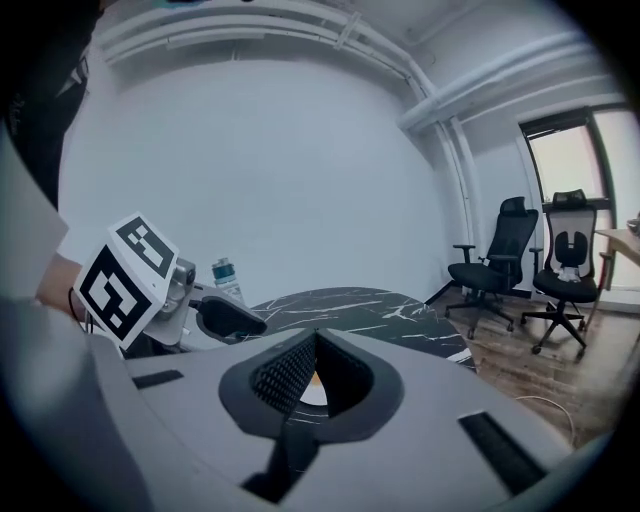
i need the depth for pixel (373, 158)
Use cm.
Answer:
roughly 111.0 centimeters
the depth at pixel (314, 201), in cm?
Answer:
roughly 91.8 centimeters
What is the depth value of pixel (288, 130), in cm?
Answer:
roughly 83.3 centimeters
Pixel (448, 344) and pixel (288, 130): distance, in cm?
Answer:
roughly 128.0 centimeters
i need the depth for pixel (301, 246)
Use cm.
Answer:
roughly 89.4 centimeters
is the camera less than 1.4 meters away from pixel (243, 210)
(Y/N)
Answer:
Y
